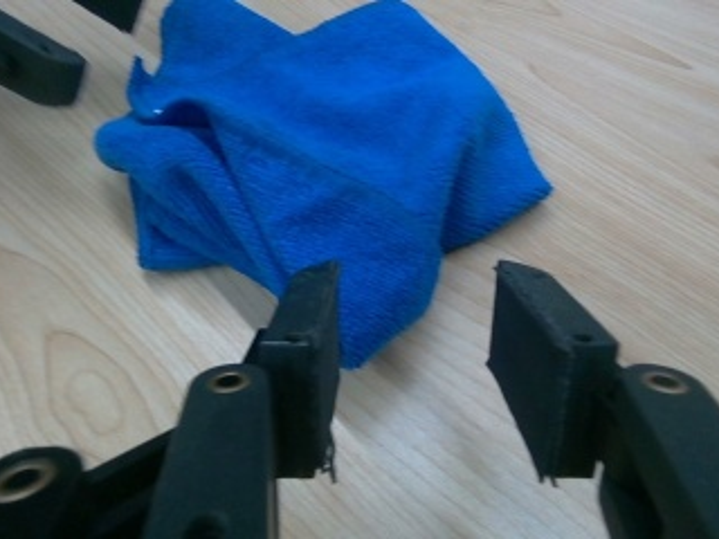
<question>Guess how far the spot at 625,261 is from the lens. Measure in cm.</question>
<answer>16.6</answer>
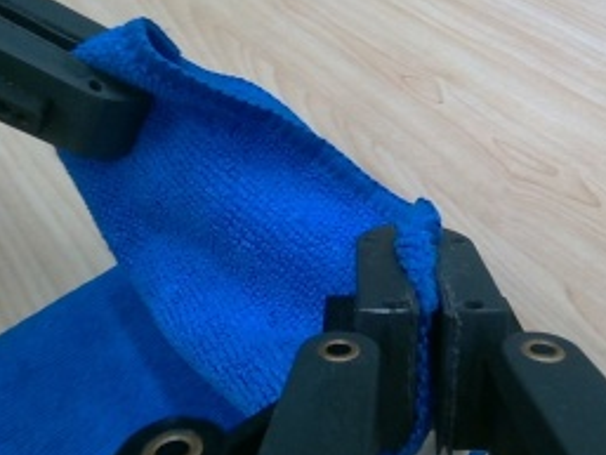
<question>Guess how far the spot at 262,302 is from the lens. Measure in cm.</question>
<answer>10.3</answer>
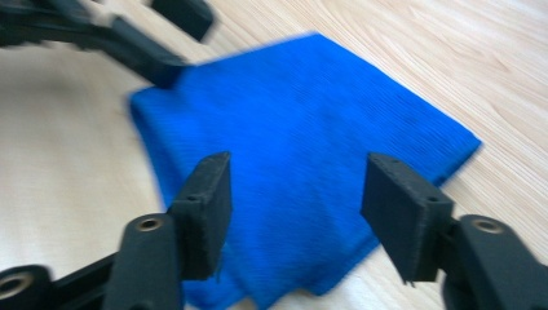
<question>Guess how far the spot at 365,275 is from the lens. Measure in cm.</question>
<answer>14.2</answer>
